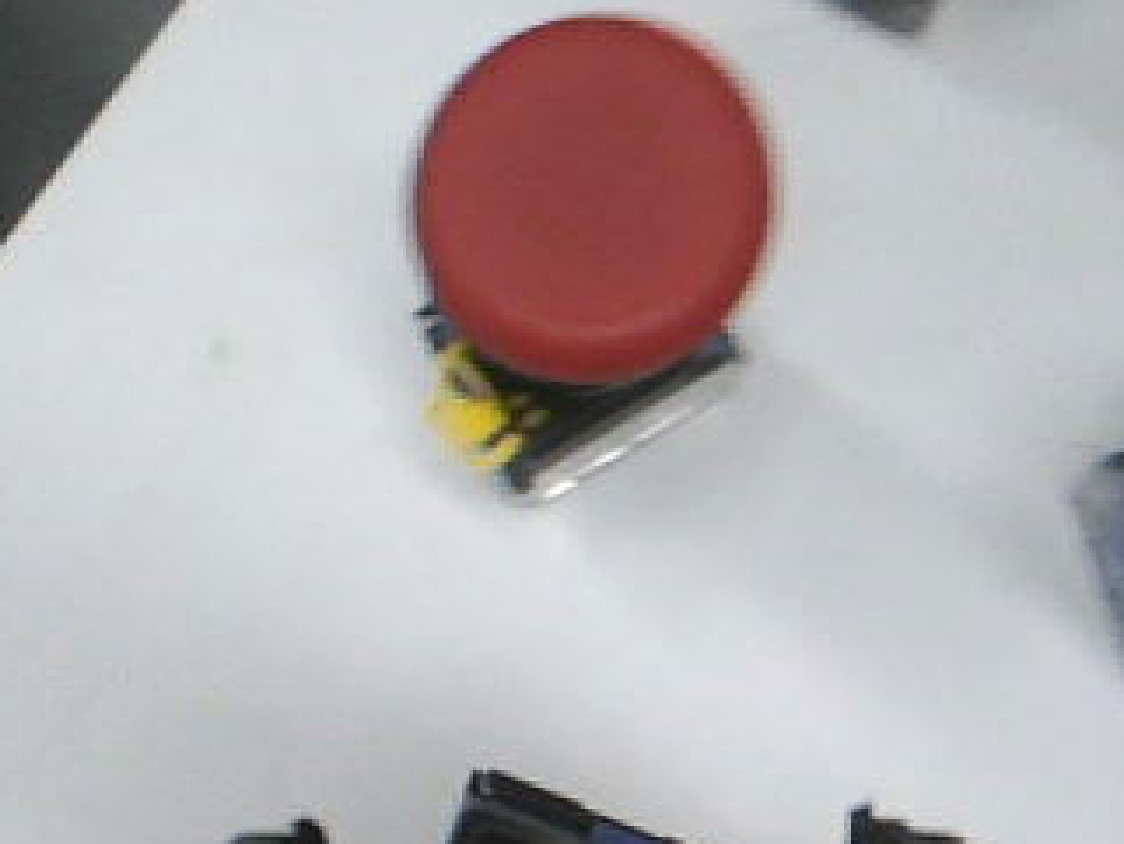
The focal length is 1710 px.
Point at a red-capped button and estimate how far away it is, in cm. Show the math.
Location: (590, 180)
Endpoints: (593, 19), (593, 383)
Apparent span = 383 - 19 = 364 px
True span ≈ 3.7 cm
Depth = focal length · true span / apparent span = 1710 · 3.7 / 364 = 17.4 cm
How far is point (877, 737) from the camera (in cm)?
24.2
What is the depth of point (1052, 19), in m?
0.255
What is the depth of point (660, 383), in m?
0.214
